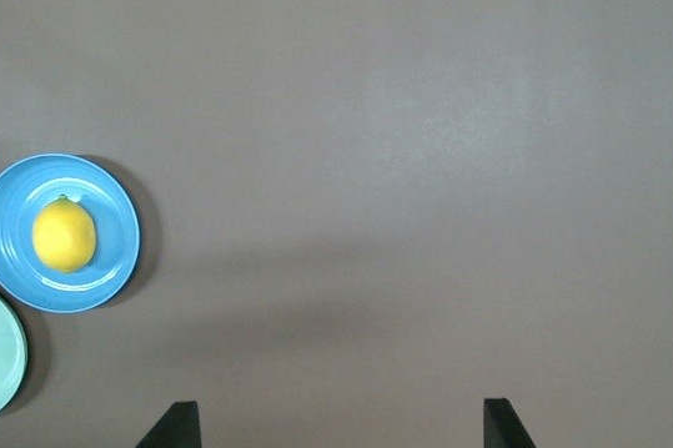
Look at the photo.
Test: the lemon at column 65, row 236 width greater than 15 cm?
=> no
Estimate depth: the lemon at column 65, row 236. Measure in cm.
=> ~55.1 cm
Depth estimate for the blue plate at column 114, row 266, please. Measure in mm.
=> ~605 mm
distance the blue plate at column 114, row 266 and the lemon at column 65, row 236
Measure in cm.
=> ~7.1 cm
